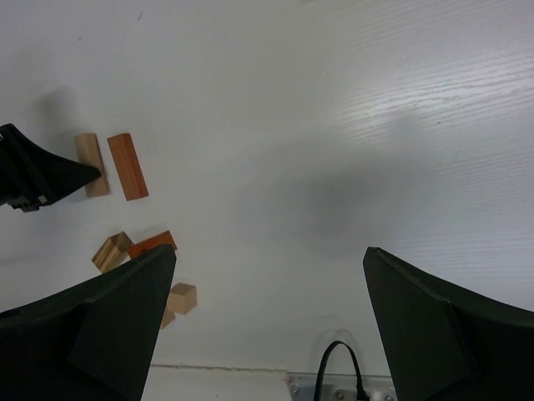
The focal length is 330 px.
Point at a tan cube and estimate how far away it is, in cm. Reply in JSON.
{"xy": [180, 302], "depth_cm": 44.5}
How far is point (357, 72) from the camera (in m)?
0.328
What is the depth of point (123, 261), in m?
0.487
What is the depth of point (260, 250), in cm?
41.5
